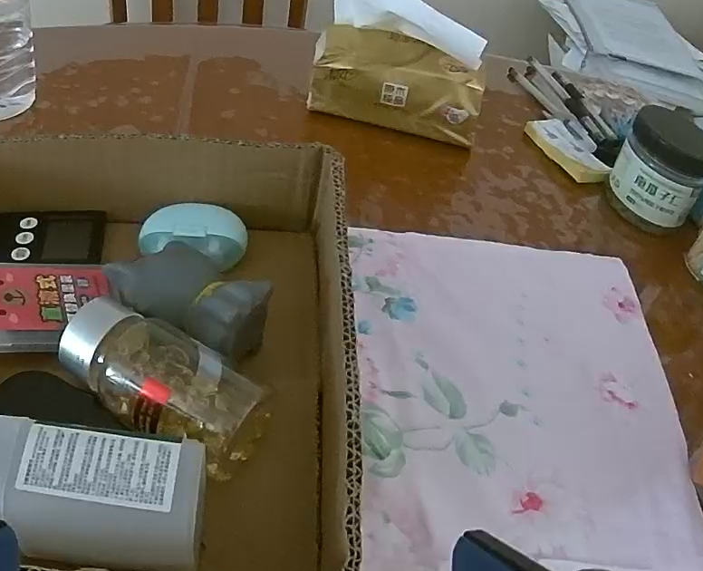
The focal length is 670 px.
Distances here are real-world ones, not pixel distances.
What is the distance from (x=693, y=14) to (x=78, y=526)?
1.580 metres

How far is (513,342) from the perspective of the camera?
1.269ft

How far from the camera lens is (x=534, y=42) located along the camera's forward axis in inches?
52.95

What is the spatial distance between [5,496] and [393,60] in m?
0.410

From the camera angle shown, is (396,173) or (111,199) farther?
(396,173)

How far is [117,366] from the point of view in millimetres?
261

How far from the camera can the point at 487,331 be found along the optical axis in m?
0.389

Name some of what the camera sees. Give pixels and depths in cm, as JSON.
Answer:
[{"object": "grey bottle", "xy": [89, 488], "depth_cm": 20.2}, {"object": "gold tissue pack", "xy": [392, 89], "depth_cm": 49.5}, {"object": "pink card case", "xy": [21, 306], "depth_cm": 29.2}, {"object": "black timer", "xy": [48, 234], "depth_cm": 35.8}, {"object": "shallow cardboard box", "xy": [342, 315], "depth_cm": 27.8}, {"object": "capsule jar", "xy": [161, 379], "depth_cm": 25.7}]

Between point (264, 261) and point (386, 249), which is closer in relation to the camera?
point (264, 261)

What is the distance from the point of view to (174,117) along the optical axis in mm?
496

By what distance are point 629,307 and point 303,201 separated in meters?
0.226

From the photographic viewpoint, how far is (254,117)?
19.99 inches

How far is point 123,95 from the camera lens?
0.511m

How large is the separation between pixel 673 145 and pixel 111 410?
41.3cm

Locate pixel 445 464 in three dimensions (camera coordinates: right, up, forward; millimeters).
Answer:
(48, -86, 323)

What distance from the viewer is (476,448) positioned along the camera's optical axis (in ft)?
1.090

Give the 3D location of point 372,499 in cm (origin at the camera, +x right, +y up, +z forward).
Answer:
(1.1, -9.8, 30.2)

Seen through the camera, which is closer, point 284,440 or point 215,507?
point 215,507
